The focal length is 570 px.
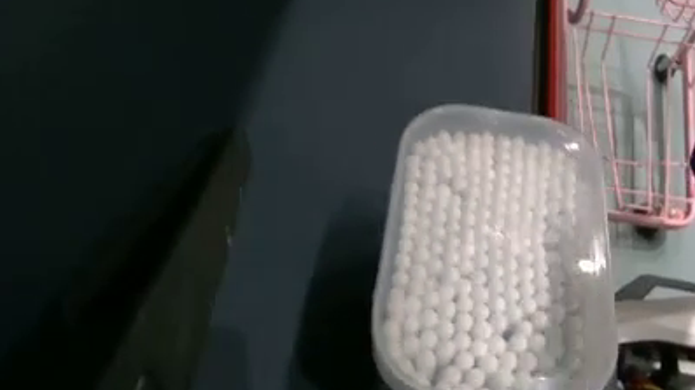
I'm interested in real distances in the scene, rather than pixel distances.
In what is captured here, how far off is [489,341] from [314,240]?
0.114 meters

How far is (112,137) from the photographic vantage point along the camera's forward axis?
0.267m

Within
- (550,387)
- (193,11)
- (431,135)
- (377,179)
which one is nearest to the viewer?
(550,387)

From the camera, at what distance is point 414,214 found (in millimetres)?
150

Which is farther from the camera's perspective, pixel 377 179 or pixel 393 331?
pixel 377 179

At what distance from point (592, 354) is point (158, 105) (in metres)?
0.218

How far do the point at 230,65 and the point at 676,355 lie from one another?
86.8 centimetres

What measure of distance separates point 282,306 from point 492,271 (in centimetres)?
10.3

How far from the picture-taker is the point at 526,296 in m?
0.138

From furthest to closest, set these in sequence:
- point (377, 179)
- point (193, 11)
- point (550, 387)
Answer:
point (193, 11) → point (377, 179) → point (550, 387)

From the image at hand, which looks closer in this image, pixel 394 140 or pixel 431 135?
pixel 431 135

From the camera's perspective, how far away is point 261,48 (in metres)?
0.290

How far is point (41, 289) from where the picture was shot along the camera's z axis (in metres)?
0.231

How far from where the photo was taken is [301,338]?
0.215 metres

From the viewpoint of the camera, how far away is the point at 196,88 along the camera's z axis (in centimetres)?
28.0

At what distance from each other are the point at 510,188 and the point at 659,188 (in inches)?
49.76

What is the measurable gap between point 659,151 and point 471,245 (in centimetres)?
136.4

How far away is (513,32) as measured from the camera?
0.940ft

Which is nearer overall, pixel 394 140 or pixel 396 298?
pixel 396 298

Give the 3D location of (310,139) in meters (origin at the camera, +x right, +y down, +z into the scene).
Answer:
(-0.016, -0.025, 0.259)

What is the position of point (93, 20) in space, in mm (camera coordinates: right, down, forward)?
(-125, -88, 304)

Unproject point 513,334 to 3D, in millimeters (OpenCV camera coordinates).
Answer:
(39, 33, 133)

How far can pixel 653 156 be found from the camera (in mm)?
1290
